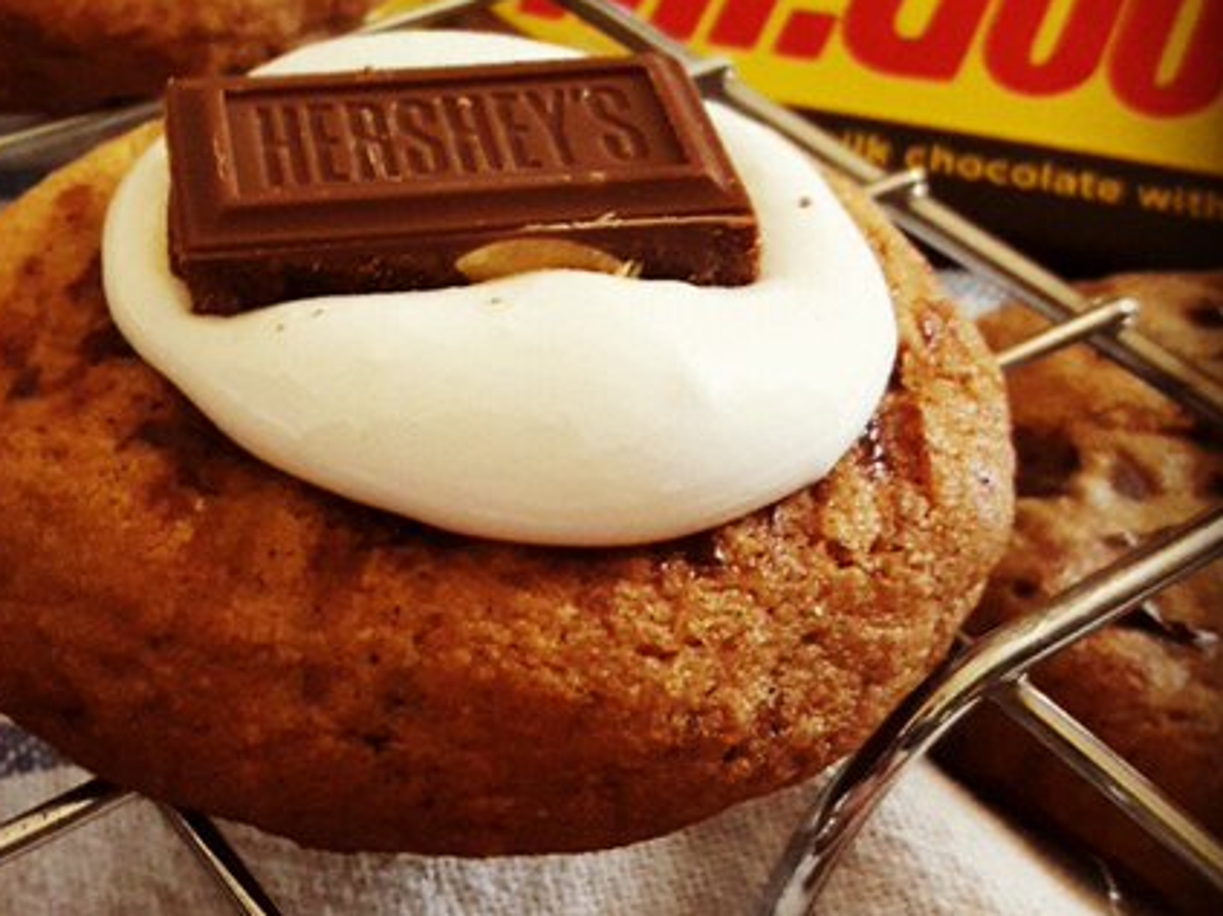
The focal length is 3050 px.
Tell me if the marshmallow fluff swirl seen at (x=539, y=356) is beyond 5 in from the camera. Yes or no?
yes
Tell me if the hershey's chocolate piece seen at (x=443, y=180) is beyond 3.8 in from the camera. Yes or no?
yes
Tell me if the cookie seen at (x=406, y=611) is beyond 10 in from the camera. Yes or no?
no
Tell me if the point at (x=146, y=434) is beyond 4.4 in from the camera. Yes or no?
yes
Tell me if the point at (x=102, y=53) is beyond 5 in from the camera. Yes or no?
yes
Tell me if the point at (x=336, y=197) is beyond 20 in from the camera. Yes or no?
no
